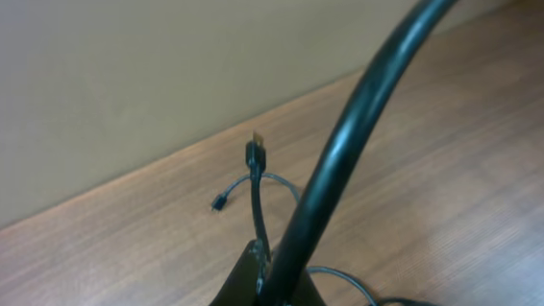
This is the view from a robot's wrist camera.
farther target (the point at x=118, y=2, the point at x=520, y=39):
point at x=520, y=39
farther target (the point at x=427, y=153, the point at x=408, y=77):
point at x=408, y=77
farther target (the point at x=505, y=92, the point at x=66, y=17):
point at x=505, y=92
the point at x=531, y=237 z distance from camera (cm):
37.2
